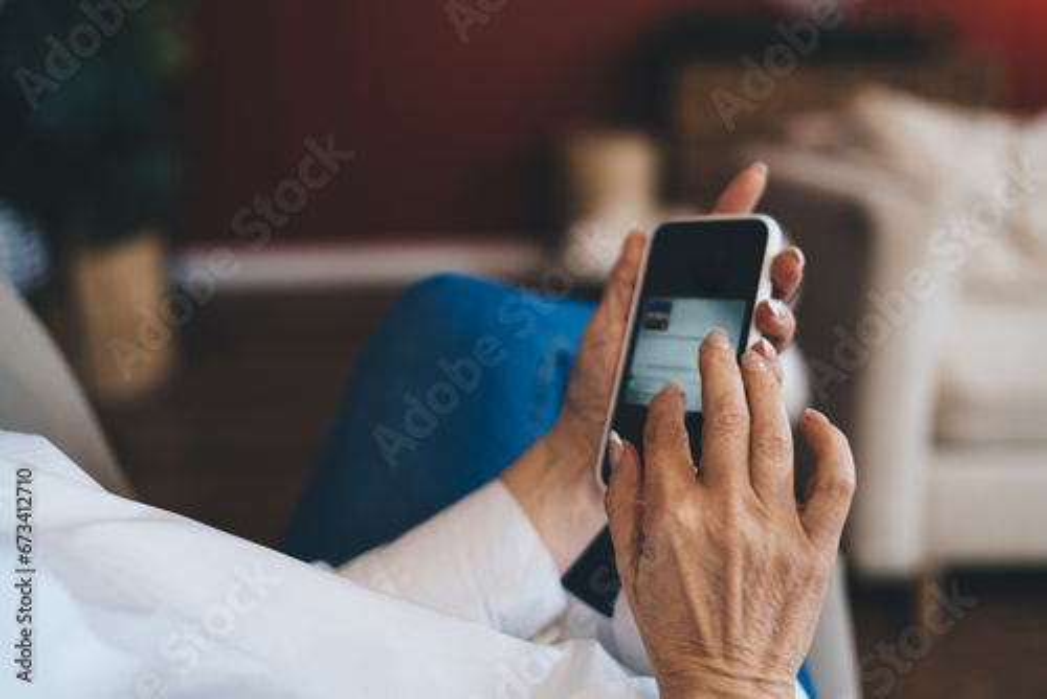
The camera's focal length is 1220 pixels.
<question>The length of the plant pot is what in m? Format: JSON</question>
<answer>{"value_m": 0.32}</answer>
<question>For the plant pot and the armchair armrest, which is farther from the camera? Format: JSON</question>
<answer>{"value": "plant pot"}</answer>
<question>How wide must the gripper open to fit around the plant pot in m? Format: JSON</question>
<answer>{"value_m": 0.21}</answer>
